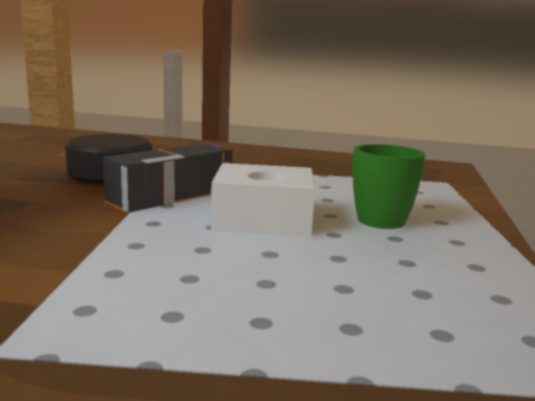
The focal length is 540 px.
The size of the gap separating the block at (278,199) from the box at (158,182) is 3.0 cm.
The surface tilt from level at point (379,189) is 83°.
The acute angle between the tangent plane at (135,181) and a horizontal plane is 90°.
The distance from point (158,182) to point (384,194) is 18.5 cm.
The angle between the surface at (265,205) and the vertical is 0°.
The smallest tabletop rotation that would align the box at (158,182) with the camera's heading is 44°.
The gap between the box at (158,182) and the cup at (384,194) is 11.9 cm.
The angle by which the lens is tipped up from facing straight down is 73°.
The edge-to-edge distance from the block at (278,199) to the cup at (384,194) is 3.2 cm.
